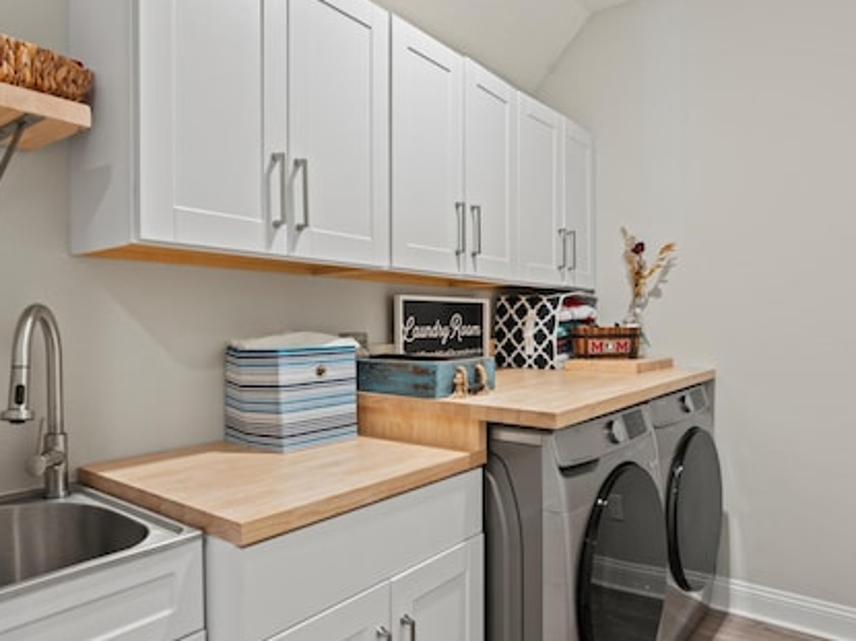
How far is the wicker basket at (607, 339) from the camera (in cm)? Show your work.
Opposite edges: (571, 339), (642, 339)
Physical size ≈ 31.7 cm
Size in the image = 642 − 571 = 71 px
Focal length ≈ 620 px
Distance from the camera = focal length × physical size ÷ size in the image = 620 × 31.7 ÷ 71 = 276.8 cm
